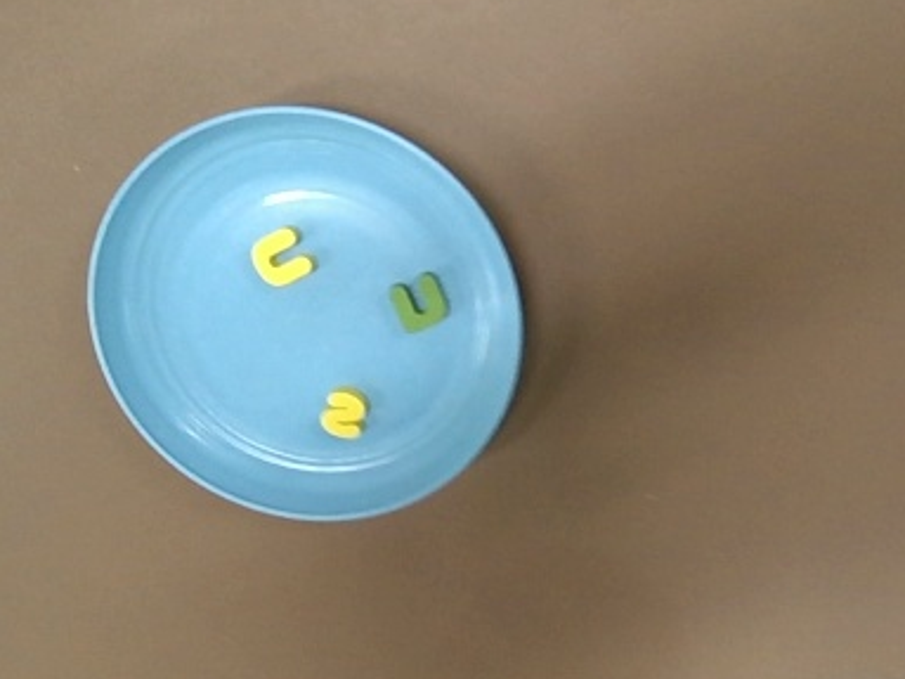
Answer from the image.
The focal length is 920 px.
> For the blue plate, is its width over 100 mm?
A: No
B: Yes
B
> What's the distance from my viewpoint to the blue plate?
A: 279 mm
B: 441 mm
B
